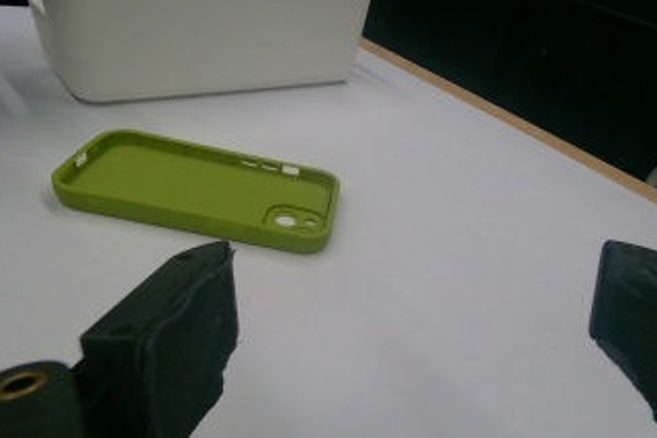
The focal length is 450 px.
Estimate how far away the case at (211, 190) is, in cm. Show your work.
Actual size ≈ 15.6 cm
Edges: (63, 161), (333, 214)
Apparent size = √((333 − 63)² + (214 − 161)²) = 275 px
Distance = focal length × actual size / apparent size = 450 × 15.6 / 275 = 25.5 cm
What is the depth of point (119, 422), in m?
0.064
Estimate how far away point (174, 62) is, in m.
0.343
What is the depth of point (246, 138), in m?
0.340
